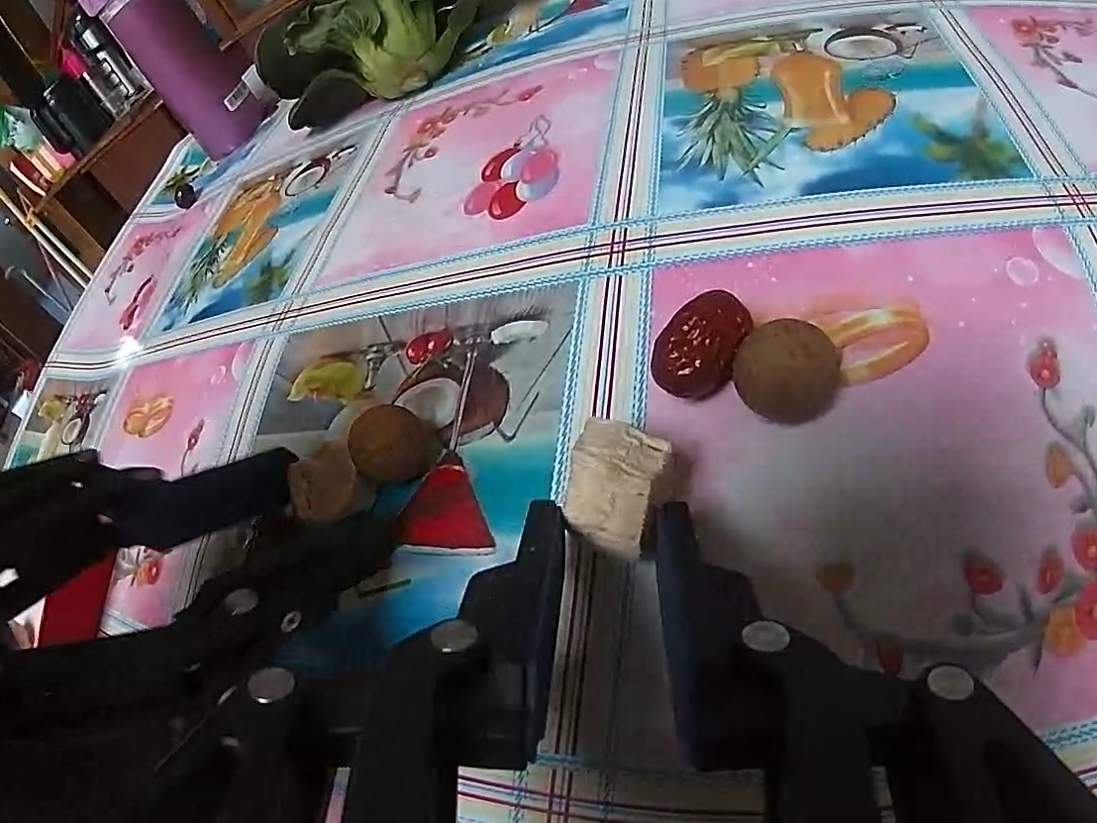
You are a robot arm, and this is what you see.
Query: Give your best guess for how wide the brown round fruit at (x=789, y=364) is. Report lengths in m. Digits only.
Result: 0.023
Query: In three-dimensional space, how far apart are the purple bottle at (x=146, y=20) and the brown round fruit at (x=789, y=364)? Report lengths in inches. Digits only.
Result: 19.2
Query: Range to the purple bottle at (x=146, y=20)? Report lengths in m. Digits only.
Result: 0.299
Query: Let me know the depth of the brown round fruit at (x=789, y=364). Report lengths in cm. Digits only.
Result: 12.3
